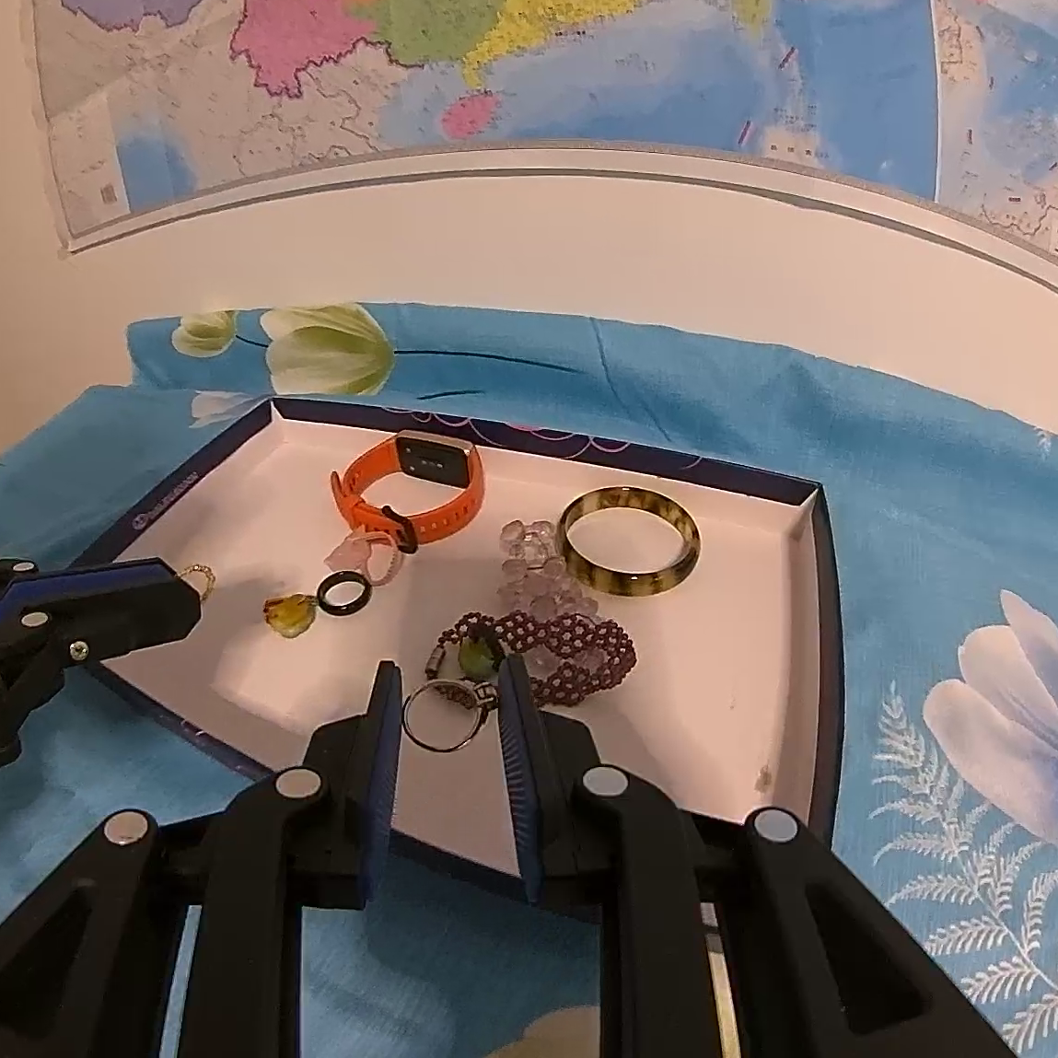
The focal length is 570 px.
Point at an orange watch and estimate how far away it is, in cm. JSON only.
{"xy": [424, 456], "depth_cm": 27.1}
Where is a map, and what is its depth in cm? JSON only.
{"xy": [154, 98], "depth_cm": 32.5}
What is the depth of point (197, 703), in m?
0.193
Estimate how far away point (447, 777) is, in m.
0.164
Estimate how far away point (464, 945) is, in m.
0.124
